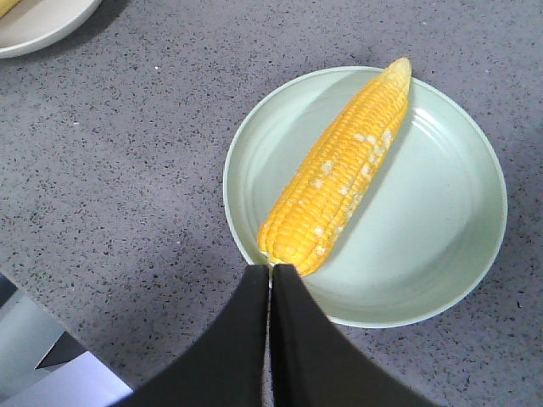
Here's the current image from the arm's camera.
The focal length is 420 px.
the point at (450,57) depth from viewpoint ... 35.9 centimeters
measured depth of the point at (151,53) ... 35.4 centimeters
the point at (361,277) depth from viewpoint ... 28.2 centimeters
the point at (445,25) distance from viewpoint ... 37.2 centimeters
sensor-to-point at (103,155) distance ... 31.3 centimeters
